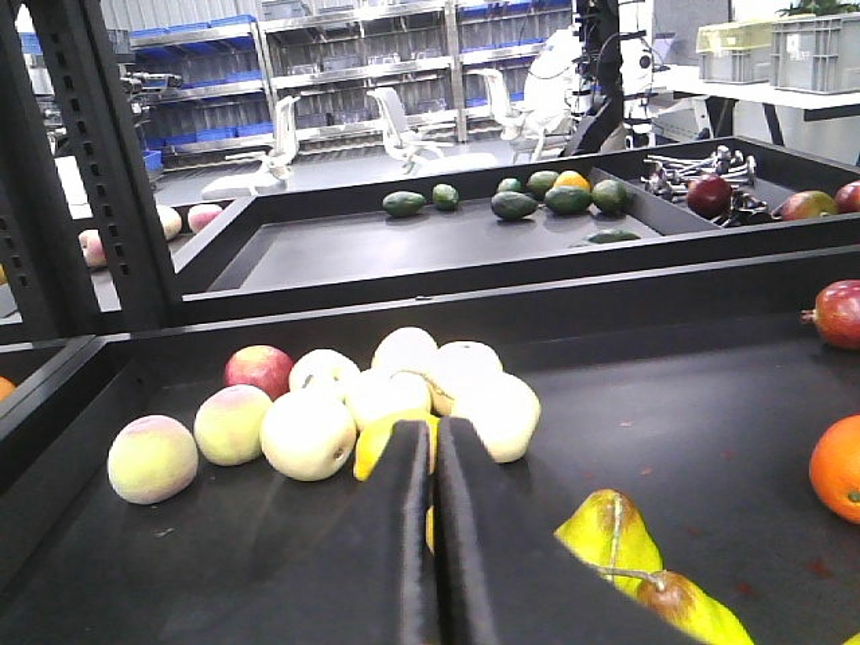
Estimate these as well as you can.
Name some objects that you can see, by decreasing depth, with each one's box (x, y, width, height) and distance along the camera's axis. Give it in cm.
gray plastic crate: [700, 47, 71, 36], 257.6 cm
gray plastic crate: [771, 13, 89, 81], 203.3 cm
red apple: [187, 204, 35, 30], 153.7 cm
green avocado: [431, 184, 29, 27], 151.9 cm
green avocado: [496, 177, 27, 15], 151.3 cm
green avocado: [382, 191, 44, 27], 150.4 cm
green avocado: [527, 171, 32, 28], 148.9 cm
orange fruit: [554, 171, 37, 20], 141.3 cm
green avocado: [490, 191, 49, 29], 136.7 cm
green avocado: [544, 185, 47, 30], 136.7 cm
red apple: [687, 173, 45, 46], 119.3 cm
green avocado: [586, 228, 55, 15], 105.0 cm
red apple: [834, 180, 26, 34], 101.8 cm
red apple: [224, 345, 70, 55], 72.4 cm
orange fruit: [809, 415, 51, 109], 47.0 cm

